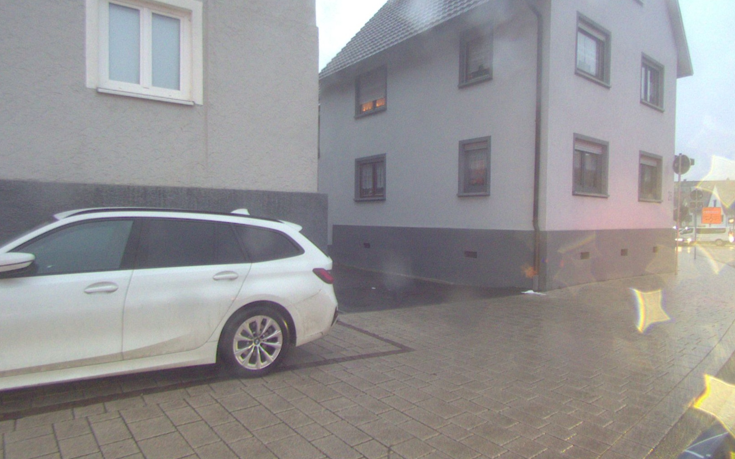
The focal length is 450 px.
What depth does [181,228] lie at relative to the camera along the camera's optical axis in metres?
3.77

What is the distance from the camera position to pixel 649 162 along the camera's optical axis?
565 inches

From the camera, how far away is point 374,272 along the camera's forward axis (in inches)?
517

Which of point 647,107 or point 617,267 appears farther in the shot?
point 647,107

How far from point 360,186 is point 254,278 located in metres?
11.9

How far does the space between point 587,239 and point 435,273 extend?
3858mm

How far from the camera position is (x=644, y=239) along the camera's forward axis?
44.7ft

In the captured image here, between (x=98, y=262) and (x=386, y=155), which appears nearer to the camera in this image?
(x=98, y=262)

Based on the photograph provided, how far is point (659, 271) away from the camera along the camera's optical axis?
47.4ft

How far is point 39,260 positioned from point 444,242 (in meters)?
10.4

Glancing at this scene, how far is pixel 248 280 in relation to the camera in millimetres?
3946

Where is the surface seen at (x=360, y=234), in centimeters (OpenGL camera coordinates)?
(-26, -17, -1539)

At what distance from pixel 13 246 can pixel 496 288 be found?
9132 millimetres

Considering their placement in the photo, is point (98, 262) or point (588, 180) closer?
point (98, 262)

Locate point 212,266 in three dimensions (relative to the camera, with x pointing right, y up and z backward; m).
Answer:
(-1.33, -0.31, -3.80)

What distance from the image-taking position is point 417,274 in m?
13.2

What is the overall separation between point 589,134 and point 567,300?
462 cm

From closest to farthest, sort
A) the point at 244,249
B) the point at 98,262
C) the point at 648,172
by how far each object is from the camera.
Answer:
1. the point at 98,262
2. the point at 244,249
3. the point at 648,172

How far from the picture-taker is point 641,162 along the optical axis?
534 inches

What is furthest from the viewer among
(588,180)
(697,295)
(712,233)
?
(712,233)

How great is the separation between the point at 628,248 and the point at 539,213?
4.54 meters

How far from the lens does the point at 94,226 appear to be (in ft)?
11.1

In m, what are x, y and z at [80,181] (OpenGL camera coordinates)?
(-3.31, 0.53, -4.98)
